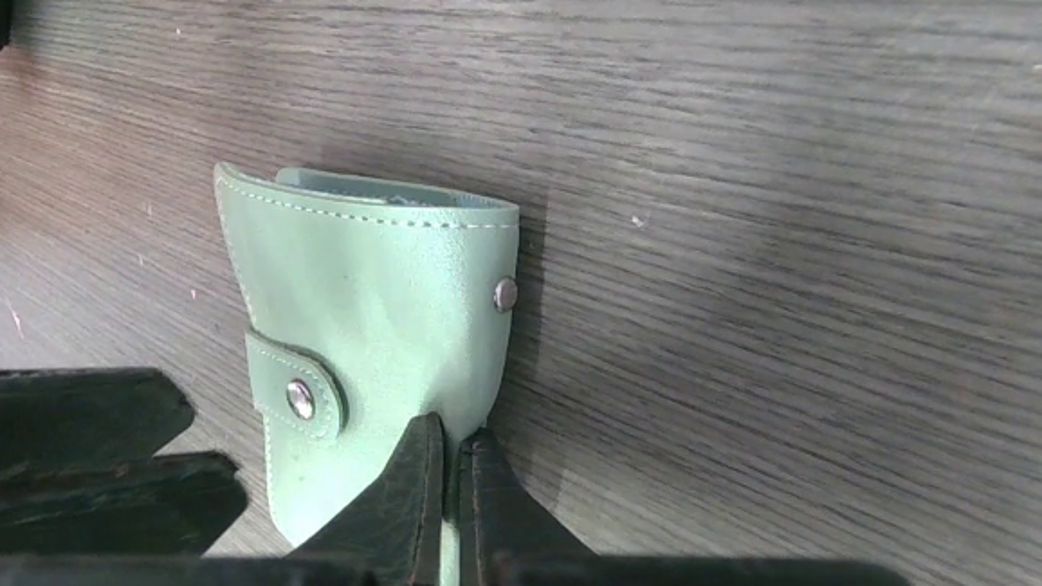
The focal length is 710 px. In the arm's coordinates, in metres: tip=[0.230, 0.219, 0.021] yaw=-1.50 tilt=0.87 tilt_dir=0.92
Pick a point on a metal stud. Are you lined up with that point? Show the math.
Metal stud: pixel (298, 395)
Where the gripper would land if lowered vertically: (483, 425)
Error right in the image ~ -0.036 m
Error up in the image ~ 0.004 m
Image right, in the arm's axes = (cos(yaw), sin(yaw)) = (cos(-1.50), sin(-1.50)) = (0.071, -0.997)
Image up, in the arm's axes = (-sin(yaw), cos(yaw)) = (0.997, 0.071)
Move = error right * image right + error up * image up = -0.036 * (0.071, -0.997) + 0.004 * (0.997, 0.071) = (0.001, 0.036) m
Goal = tip + move = (0.230, 0.219) + (0.001, 0.036) = (0.231, 0.255) m
Distance to move = sqrt(0.001**2 + 0.036**2) = 0.036 m
Lined up (within 0.02 m)? 0.036 >= 0.02, so no
